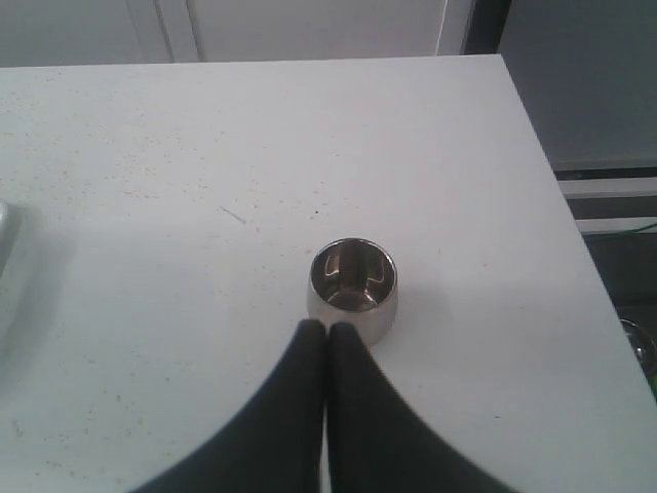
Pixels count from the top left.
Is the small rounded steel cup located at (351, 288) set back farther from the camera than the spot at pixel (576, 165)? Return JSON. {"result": false}
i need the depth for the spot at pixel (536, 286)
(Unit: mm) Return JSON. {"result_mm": 460}
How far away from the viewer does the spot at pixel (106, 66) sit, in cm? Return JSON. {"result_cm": 69.1}
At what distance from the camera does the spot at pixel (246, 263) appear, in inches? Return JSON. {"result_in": 19.0}
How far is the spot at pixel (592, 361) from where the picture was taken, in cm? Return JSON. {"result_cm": 41.4}
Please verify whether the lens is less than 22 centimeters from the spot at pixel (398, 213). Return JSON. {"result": false}
